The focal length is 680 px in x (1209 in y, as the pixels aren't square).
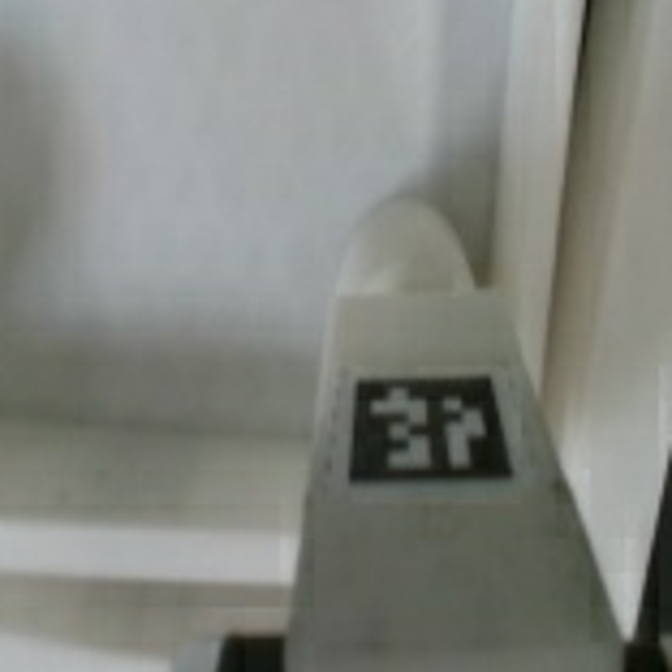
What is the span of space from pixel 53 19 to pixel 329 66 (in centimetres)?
5.6

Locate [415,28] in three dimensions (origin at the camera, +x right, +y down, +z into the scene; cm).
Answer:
(1.7, -3.7, 14.5)

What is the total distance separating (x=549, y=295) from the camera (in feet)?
0.445

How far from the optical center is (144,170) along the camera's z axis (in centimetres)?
15.1

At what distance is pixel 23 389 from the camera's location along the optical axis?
0.531 ft

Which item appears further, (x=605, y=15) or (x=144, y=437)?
(x=144, y=437)

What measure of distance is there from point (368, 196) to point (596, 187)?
50 millimetres

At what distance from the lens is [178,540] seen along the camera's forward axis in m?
0.154

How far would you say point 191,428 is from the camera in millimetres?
164

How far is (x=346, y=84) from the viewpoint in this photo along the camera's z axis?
14.8cm

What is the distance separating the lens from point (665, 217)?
0.126 metres

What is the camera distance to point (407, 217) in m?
0.147

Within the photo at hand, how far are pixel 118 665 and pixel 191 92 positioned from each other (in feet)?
0.233

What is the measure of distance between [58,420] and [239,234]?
0.049 metres

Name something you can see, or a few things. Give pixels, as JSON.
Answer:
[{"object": "leg", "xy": [441, 454]}]

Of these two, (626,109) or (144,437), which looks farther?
(144,437)

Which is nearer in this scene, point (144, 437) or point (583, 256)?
point (583, 256)

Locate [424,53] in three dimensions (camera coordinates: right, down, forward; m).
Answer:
(0.019, -0.034, 0.146)
